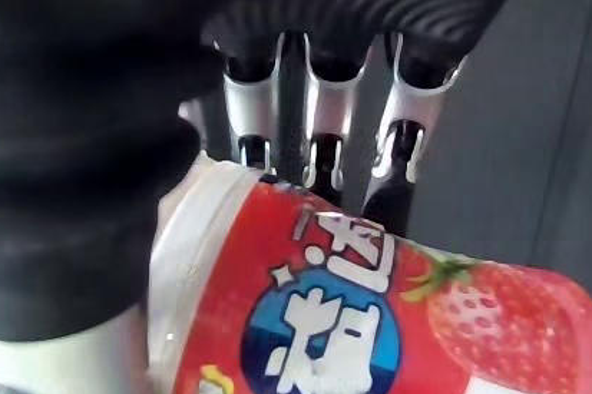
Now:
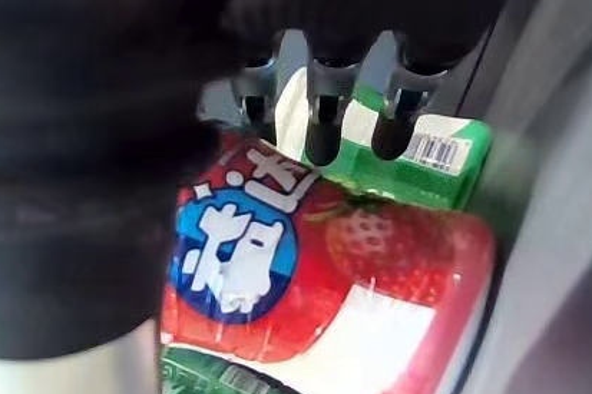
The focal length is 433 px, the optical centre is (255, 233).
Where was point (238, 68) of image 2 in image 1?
on the gripper
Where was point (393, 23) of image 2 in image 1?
on the gripper
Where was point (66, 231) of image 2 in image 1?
on the gripper
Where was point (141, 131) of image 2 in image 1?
on the gripper
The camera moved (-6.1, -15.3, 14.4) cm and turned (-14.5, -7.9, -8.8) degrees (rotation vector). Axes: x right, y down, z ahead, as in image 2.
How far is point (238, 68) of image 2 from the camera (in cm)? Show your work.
In image 1: it moves with the camera, so can't triangulate
Estimated depth ≈ 6.1 cm
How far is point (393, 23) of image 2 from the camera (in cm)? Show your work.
In image 1: it moves with the camera, so can't triangulate
Estimated depth ≈ 7.0 cm
